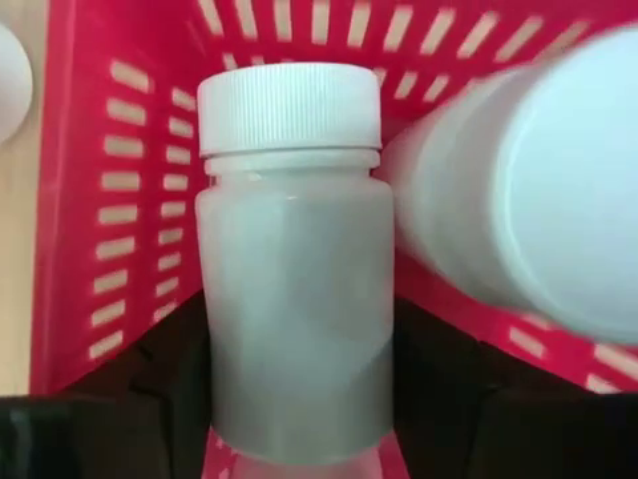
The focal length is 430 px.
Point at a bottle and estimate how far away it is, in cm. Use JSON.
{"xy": [295, 213], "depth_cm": 7.2}
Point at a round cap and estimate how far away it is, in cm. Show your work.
Location: (283, 105)
Endpoints: (198, 111), (379, 103)
Span in the image = sqrt((379 - 198)^2 + (111 - 103)^2) = 181 px
Physical span ≈ 3.2 cm
Depth = focal length * physical span / span in the image = 430 * 3.2 / 181 = 7.6 cm
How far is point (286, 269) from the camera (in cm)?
7.4
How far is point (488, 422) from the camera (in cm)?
6.0
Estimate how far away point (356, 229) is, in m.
0.07
